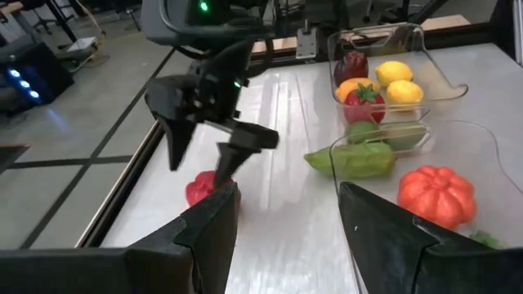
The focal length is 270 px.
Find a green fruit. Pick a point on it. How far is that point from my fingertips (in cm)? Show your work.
Where the fingertips would meet: at (288, 195), depth ~ 11.0 cm
Green fruit: at (360, 130), depth ~ 39.7 cm
Forward = object depth - fingertip depth = 39.7 - 11.0 = 28.7 cm
Right of the fingertips ~ 13.5 cm
Down from the fingertips ~ -4.8 cm
Straight-line distance = sqrt(forward**2 + right**2 + down**2) = sqrt(28.7**2 + 13.5**2 + (-4.8)**2) = 32.1 cm
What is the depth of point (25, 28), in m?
2.698
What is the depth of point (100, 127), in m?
2.186
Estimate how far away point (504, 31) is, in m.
0.548
